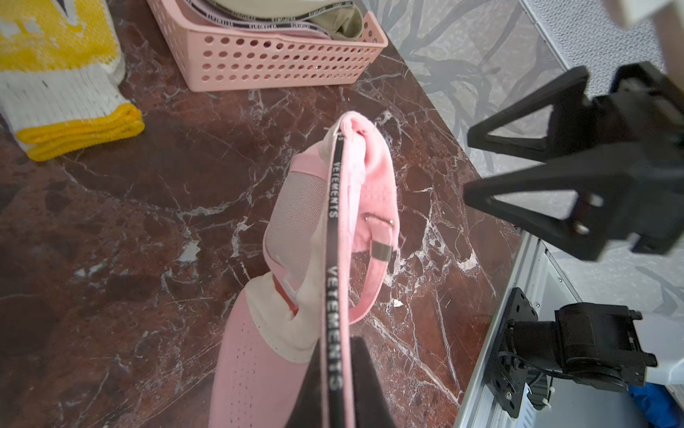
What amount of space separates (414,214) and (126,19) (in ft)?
1.411

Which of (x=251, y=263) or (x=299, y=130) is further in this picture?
(x=299, y=130)

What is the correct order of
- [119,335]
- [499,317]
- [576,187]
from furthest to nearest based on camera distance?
[499,317] > [119,335] > [576,187]

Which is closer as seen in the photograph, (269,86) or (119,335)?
(119,335)

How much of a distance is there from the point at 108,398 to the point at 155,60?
29.8cm

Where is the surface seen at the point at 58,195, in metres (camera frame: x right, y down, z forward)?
(-0.224, -0.014, 0.190)

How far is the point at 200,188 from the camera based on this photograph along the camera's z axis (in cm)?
24.5

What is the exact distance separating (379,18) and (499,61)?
31.4cm

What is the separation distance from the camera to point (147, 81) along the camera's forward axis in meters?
0.252

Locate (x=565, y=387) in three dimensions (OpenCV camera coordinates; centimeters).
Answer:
(41.1, 29.9, 44.5)

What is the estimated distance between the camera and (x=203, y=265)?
0.736 ft

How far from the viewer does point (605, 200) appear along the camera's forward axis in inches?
4.84

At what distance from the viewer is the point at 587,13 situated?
40.0 cm

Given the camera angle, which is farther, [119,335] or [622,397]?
[622,397]

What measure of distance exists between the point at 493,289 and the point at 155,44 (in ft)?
1.967

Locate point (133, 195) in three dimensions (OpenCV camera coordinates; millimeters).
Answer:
(-186, -16, 215)

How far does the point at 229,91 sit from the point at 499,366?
521 millimetres

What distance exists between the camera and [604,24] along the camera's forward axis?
0.393 m

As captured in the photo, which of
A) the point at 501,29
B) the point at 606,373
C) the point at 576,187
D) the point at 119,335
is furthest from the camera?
the point at 501,29

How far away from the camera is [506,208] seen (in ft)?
0.531

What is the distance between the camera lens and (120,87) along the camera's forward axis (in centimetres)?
23.8

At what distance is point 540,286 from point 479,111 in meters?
0.390

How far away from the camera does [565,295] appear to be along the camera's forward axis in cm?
56.4
